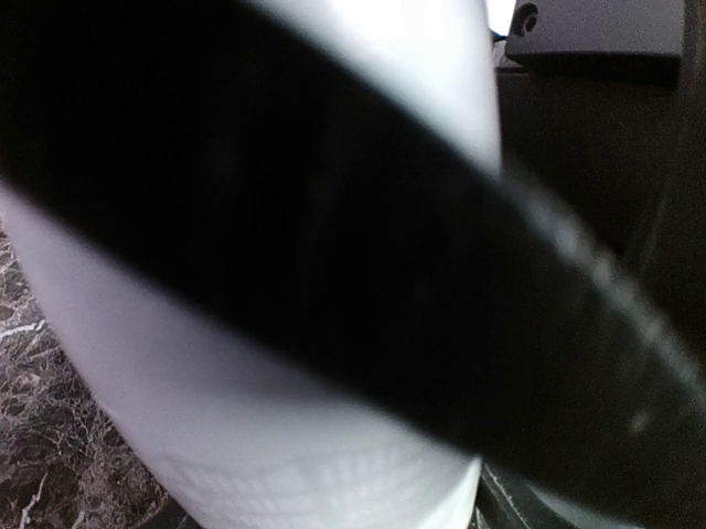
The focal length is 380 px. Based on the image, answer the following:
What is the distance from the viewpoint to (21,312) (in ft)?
0.762

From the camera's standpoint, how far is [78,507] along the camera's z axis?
167 mm

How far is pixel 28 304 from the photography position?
0.786 feet

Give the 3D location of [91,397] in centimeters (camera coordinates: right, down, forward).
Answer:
(-18.8, 9.7, 22.7)

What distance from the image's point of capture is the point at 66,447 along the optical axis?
0.190m

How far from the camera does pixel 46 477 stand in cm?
16.7

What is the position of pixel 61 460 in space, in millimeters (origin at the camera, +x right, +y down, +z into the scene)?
(-190, 131, 182)

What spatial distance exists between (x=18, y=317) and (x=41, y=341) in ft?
0.103

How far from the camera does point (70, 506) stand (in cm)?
16.4

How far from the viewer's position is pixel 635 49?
0.036 m

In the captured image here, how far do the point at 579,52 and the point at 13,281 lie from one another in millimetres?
383

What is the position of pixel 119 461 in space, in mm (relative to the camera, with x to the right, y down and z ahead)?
(-155, 135, 206)

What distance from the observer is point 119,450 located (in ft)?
0.695

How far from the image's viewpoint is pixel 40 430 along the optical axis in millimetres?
186
